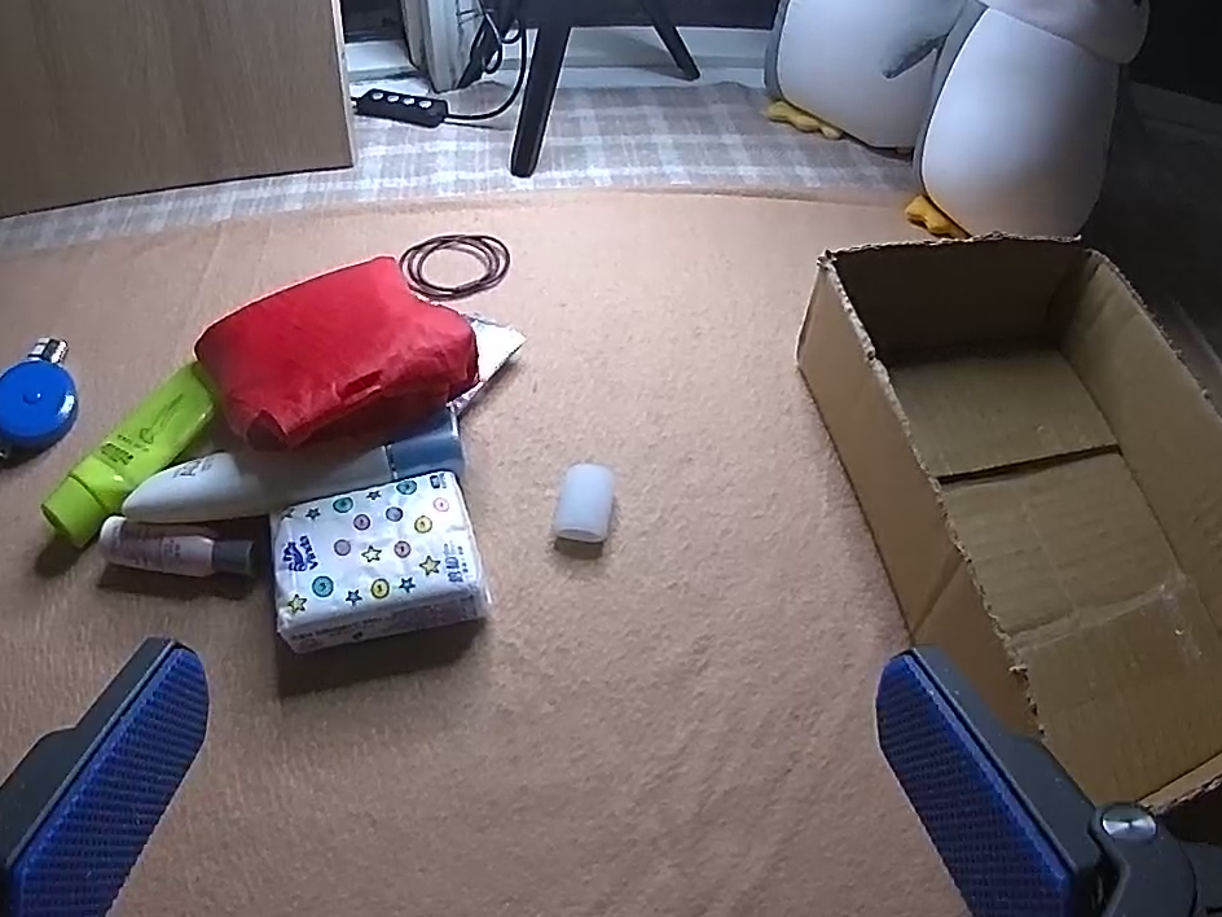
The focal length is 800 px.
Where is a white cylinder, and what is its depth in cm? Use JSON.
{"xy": [588, 486], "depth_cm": 31.5}
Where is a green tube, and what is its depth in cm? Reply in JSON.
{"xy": [179, 409], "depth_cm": 34.7}
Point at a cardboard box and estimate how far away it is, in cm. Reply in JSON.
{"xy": [1069, 521], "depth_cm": 30.0}
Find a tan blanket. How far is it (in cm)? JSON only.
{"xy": [581, 895], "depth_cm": 22.5}
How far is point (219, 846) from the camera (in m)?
0.234
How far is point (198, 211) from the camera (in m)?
0.478
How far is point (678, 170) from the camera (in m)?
0.483
